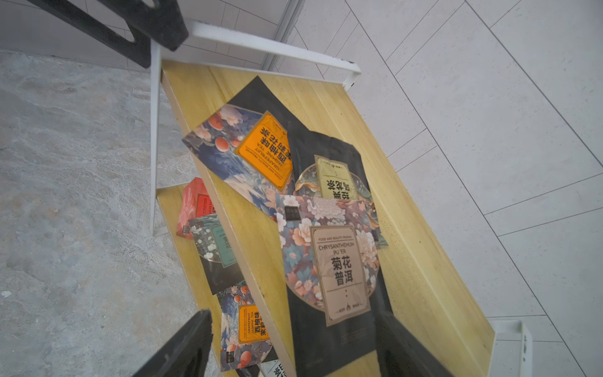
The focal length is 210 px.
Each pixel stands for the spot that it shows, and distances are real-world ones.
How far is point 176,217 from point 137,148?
284 mm

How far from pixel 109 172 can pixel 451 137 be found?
0.634 metres

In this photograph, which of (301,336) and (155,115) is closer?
(301,336)

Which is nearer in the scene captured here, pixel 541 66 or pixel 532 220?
pixel 541 66

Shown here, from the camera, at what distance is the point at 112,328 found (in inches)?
12.33

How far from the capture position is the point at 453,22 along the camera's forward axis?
13.73 inches

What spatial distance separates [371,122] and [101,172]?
55.9 centimetres

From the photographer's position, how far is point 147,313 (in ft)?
1.117

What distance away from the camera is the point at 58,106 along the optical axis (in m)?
0.406

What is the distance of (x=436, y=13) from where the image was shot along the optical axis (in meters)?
0.364

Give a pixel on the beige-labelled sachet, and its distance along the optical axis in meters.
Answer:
[339,275], 0.130 meters

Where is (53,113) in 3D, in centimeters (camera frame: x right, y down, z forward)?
(-44.8, -15.3, 39.6)

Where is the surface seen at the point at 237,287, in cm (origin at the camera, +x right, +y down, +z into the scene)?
(-6.7, 10.0, 25.9)

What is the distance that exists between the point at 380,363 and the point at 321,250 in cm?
5.6

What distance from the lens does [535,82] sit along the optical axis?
29.4 centimetres

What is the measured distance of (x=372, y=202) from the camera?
18.2 centimetres

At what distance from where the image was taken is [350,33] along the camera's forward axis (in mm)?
491

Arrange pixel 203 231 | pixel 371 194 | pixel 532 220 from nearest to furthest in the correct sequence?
pixel 371 194
pixel 203 231
pixel 532 220
